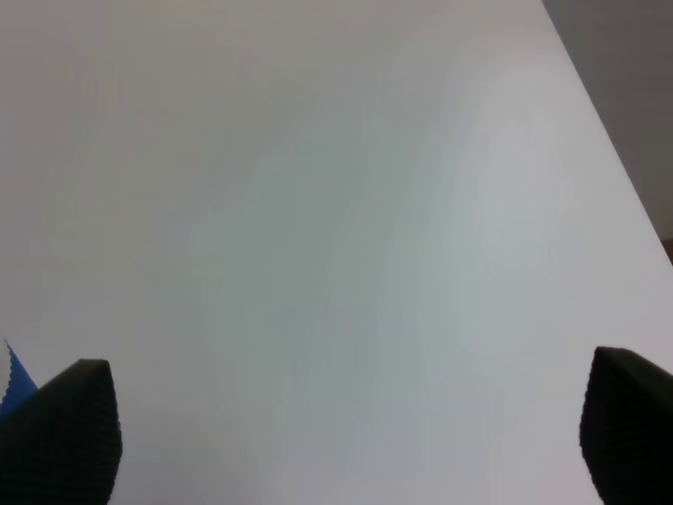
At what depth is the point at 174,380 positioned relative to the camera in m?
0.356

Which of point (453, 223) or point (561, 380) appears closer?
point (561, 380)

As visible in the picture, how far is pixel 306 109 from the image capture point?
1.608ft

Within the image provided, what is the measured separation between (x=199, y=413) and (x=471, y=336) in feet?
0.531

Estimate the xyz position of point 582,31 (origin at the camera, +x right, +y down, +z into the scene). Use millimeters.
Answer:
(292, -266, 755)

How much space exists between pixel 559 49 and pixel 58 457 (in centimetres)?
53.6

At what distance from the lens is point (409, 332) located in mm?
376

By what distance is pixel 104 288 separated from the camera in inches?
15.42

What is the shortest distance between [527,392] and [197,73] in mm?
350

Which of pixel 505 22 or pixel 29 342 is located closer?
pixel 29 342

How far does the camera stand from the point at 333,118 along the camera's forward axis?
1.591ft

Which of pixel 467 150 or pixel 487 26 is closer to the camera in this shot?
pixel 467 150

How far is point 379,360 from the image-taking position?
0.365 metres

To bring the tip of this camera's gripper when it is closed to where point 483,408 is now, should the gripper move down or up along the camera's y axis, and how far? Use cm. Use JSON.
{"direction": "down", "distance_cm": 5.3}

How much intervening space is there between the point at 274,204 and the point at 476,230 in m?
0.137

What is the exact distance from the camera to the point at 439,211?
1.416 feet

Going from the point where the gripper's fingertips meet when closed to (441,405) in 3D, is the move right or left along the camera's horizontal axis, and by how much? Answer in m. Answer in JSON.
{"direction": "right", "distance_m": 0.054}

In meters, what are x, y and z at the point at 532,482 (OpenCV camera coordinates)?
(0.101, 0.115, 0.325)

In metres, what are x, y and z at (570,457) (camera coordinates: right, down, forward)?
(0.123, 0.104, 0.333)

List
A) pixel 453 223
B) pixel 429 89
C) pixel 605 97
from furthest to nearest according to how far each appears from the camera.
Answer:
pixel 605 97, pixel 429 89, pixel 453 223

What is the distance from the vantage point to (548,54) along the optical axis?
532mm

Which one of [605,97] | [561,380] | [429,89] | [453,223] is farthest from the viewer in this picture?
[605,97]

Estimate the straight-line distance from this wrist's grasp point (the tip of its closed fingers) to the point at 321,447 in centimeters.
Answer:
22.6

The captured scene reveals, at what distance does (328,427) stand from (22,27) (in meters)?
0.440

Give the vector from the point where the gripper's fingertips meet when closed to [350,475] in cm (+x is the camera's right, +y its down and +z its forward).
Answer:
(0.4, 8.1, 20.7)

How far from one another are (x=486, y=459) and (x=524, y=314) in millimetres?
95

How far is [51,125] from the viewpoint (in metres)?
0.475
